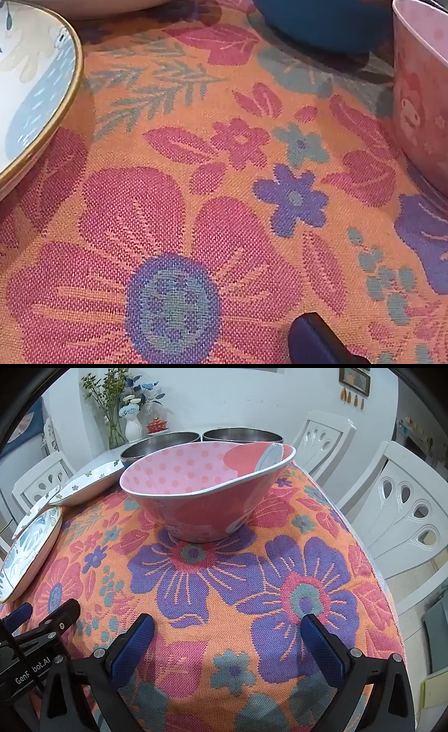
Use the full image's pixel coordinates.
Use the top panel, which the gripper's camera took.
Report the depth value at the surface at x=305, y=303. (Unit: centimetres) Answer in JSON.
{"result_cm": 12}

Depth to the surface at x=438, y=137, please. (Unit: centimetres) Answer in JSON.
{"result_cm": 15}

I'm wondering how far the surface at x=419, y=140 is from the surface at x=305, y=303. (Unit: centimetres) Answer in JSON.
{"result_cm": 11}

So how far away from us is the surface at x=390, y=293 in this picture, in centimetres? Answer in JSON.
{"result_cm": 13}

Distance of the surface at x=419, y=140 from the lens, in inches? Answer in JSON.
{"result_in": 7}

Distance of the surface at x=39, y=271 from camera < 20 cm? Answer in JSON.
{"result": true}

